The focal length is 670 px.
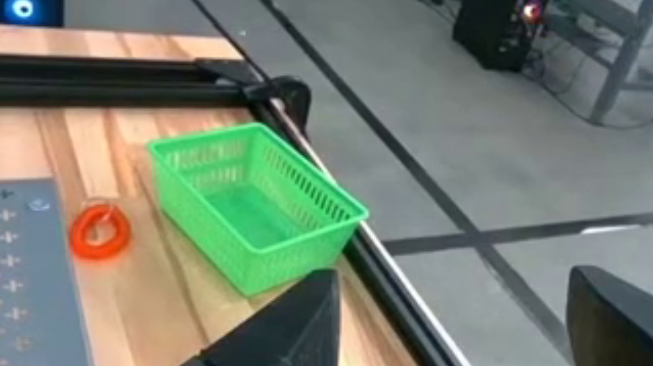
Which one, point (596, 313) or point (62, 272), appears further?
point (62, 272)

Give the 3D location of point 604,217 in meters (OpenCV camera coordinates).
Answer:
(1.076, 0.134, 2.464)

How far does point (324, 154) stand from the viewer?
241.7cm

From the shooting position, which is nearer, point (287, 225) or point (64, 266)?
point (64, 266)

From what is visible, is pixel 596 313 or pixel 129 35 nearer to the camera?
pixel 596 313

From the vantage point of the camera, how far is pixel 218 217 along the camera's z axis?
1.622 feet

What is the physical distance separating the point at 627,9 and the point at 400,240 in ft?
6.297

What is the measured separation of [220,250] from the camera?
507 mm

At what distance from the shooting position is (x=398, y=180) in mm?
2360

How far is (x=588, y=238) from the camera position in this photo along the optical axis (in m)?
2.310

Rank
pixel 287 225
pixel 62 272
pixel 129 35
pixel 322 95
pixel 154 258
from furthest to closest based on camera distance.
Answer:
1. pixel 322 95
2. pixel 129 35
3. pixel 287 225
4. pixel 154 258
5. pixel 62 272

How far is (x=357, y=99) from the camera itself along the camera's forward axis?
113.29 inches

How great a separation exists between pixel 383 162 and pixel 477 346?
2.979ft

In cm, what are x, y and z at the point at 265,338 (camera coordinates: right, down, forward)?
(-0.7, 1.8, 7.9)

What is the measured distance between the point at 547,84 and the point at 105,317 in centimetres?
341.4

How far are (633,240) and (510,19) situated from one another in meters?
1.523

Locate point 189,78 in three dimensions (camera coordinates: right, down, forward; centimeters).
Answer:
(-14.7, -11.4, 75.1)

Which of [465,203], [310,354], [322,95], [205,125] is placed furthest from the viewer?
[322,95]

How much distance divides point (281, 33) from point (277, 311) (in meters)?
3.292

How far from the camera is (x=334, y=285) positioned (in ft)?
0.326

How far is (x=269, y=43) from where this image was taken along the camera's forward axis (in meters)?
3.151

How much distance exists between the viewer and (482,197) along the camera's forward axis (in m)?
2.386
